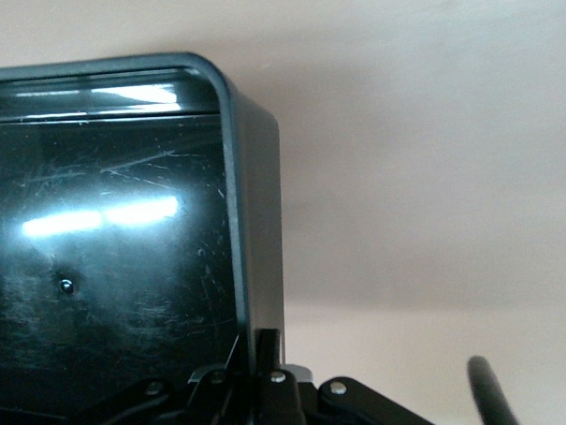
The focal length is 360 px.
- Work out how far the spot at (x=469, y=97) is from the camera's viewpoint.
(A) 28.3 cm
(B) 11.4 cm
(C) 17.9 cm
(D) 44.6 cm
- A
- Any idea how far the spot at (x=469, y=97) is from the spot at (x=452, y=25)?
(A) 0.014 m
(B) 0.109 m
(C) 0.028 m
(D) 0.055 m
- D
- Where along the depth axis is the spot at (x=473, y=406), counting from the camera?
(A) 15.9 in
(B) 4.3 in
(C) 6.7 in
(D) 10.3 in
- A
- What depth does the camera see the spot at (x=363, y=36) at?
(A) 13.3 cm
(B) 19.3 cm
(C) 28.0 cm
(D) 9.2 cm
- C
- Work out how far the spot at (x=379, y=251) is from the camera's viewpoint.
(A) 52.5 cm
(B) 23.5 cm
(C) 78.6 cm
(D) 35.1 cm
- D
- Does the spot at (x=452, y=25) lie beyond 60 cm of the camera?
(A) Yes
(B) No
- B
